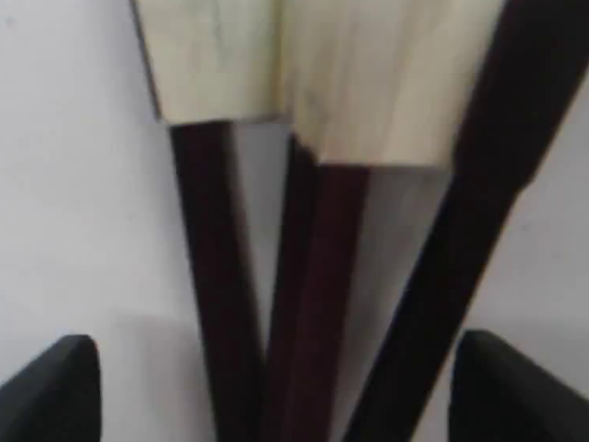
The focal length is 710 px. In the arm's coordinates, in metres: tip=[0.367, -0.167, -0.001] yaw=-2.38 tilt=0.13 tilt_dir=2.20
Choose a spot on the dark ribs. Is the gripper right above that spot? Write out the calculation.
Dark ribs: pixel (312, 304)
Where the gripper would land: (273, 388)
Gap right in the image ≈ 0.005 m
Gap up in the image ≈ 0.020 m
Image right, in the arm's axes = (cos(yaw), sin(yaw)) = (cos(-2.38), sin(-2.38)) = (-0.724, -0.690)
Image up, in the arm's axes = (-sin(yaw), cos(yaw)) = (0.690, -0.724)
Move = gap right × image right + gap up × image up = 0.005 × (-0.724, -0.690) + 0.020 × (0.690, -0.724) = (0.010, -0.018) m
New position = tip + move = (0.367, -0.167) + (0.010, -0.018) = (0.377, -0.185) m
Length of the move = √(0.010² + (-0.018)²) = 0.021 m
Lined up (within 0.02 m)? 0.021 ≥ 0.02, so no
